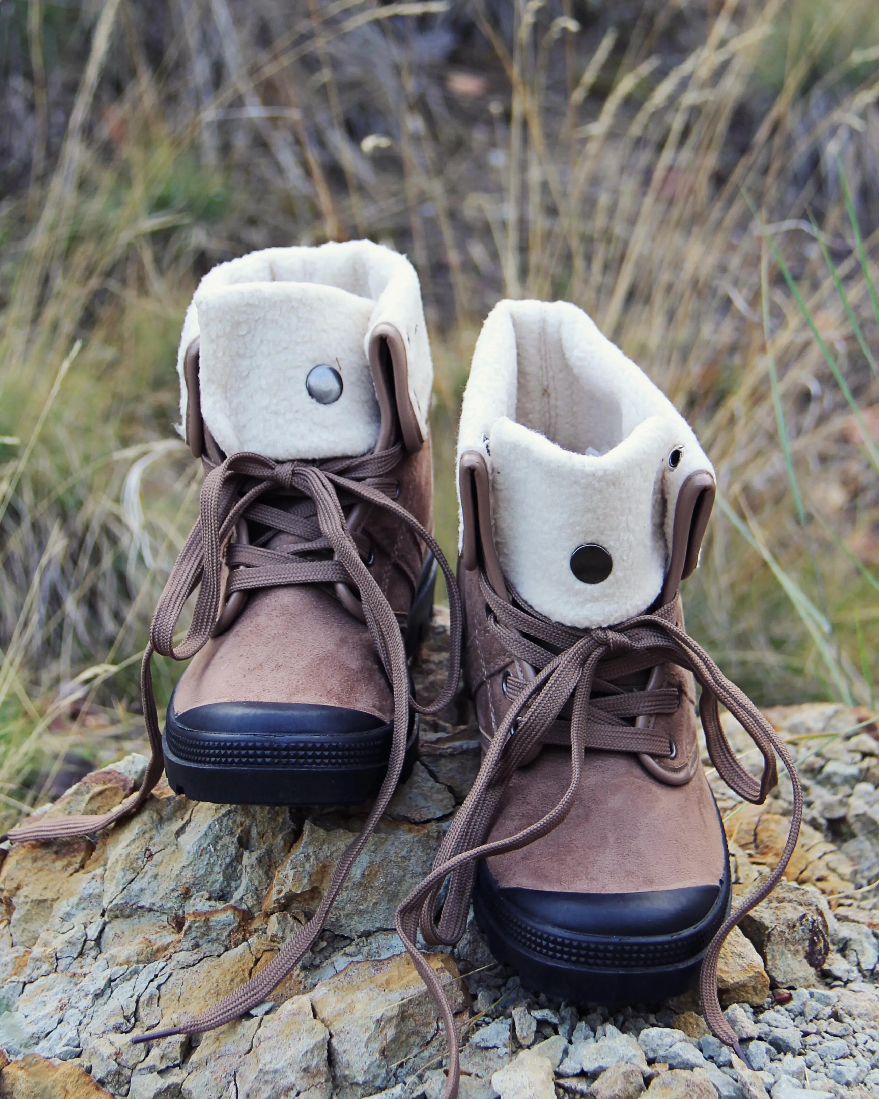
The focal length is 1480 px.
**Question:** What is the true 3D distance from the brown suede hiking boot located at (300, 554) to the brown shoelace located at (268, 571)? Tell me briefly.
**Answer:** roughly 0.7 in

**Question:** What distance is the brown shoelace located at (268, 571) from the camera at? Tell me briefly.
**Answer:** The camera is 24.9 in from the brown shoelace located at (268, 571).

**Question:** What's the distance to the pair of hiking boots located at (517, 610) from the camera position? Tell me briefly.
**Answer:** Close to 23.0 in.

